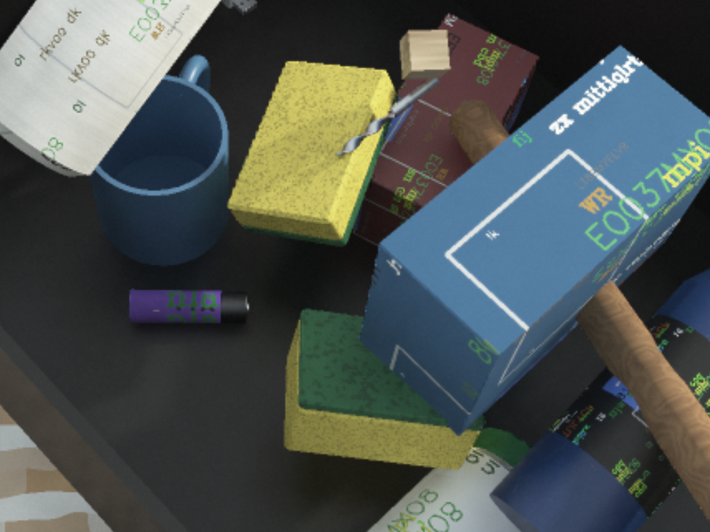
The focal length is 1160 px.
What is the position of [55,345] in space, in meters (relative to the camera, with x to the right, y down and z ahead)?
(-0.167, 0.045, 0.648)

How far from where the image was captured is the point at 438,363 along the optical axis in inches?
19.91

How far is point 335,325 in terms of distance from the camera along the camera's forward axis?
563mm

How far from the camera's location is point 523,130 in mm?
510

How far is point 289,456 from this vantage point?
63.0cm

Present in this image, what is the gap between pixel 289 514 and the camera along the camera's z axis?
616 mm

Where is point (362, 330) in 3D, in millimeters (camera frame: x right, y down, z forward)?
(4, 31, 549)

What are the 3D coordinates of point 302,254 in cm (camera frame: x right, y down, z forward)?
(-3.1, -0.7, 68.8)

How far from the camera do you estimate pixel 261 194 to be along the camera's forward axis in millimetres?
615

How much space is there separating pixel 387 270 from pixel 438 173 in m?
0.17

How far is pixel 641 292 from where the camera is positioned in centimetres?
69.6

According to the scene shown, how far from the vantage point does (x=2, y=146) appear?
703 millimetres

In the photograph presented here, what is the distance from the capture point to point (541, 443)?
526mm
